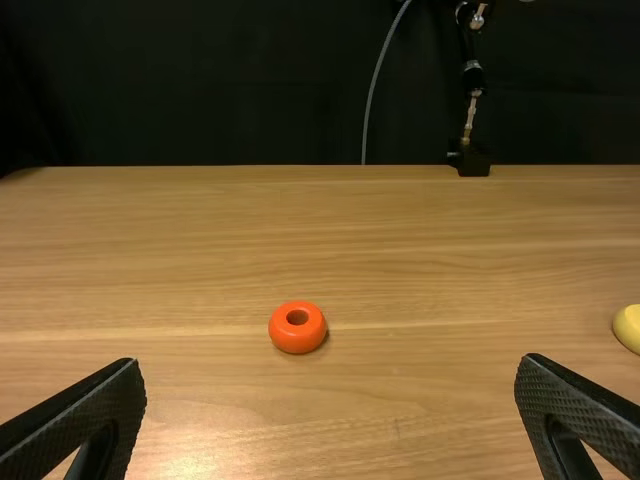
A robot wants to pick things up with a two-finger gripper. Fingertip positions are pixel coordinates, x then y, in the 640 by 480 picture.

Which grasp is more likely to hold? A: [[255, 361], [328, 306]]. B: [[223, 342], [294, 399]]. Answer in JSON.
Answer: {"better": "A", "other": "misses"}

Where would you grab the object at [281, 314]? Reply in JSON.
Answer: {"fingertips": [[255, 335], [338, 332]]}

